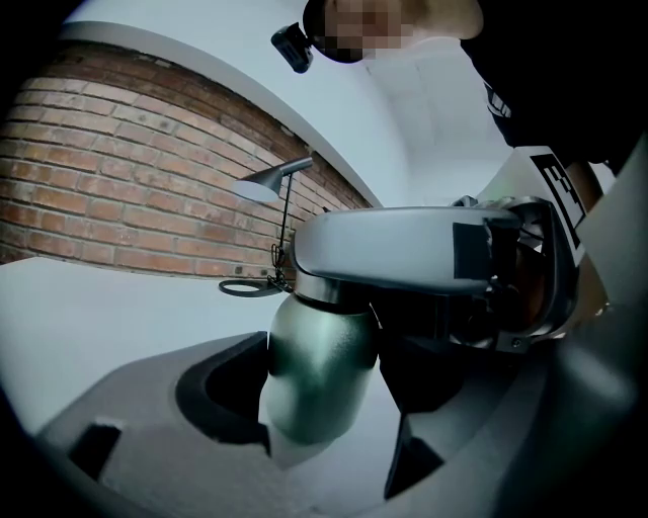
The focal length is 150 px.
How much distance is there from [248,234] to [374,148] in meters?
1.123

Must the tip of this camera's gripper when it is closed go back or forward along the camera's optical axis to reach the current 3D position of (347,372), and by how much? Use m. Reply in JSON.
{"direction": "back", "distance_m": 0.031}

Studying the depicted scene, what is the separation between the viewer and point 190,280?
0.365 meters

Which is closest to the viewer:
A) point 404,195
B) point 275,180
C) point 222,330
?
point 222,330

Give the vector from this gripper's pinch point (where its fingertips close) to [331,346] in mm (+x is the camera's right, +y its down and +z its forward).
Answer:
(-5, -4, -31)

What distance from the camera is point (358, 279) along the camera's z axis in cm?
5.3

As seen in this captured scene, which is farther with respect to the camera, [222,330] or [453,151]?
[453,151]

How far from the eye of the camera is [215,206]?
1.387ft

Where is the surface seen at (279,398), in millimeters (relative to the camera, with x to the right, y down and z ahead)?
(-32, 99, 83)

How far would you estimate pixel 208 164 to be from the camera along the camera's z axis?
1.237ft

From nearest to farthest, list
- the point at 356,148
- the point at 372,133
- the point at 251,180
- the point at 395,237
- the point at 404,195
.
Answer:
the point at 395,237, the point at 251,180, the point at 356,148, the point at 372,133, the point at 404,195

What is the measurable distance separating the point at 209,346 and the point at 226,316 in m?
0.230

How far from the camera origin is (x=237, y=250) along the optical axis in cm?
50.3

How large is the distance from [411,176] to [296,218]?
98.49 inches

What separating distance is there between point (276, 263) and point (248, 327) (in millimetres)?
294

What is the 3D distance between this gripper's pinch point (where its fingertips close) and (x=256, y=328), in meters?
0.189

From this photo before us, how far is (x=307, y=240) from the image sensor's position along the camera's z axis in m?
0.059

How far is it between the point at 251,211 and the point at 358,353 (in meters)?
0.583

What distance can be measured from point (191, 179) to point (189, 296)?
1.167 feet

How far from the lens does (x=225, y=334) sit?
19.5cm

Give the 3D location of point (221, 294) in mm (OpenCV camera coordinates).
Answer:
(-258, 90, 332)

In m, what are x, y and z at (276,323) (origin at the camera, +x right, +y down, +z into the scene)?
(-0.032, 0.043, 0.094)

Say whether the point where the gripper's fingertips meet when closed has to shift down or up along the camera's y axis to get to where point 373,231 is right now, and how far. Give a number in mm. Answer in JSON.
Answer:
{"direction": "up", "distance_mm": 63}

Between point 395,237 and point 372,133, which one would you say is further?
point 372,133

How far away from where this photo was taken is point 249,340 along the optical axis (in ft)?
0.262

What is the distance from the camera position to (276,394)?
0.280ft

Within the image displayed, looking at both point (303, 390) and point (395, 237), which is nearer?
point (395, 237)
